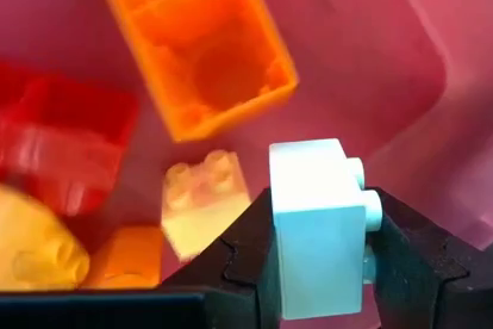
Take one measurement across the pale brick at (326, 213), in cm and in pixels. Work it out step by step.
Physical size ≈ 4.5 cm
Endpoints: (320, 139), (336, 315)
Size in the image = sqrt((336 - 320)^2 + (315 - 139)^2) = 177 px
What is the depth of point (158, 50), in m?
0.096
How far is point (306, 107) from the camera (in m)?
0.167
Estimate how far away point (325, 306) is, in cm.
9.3
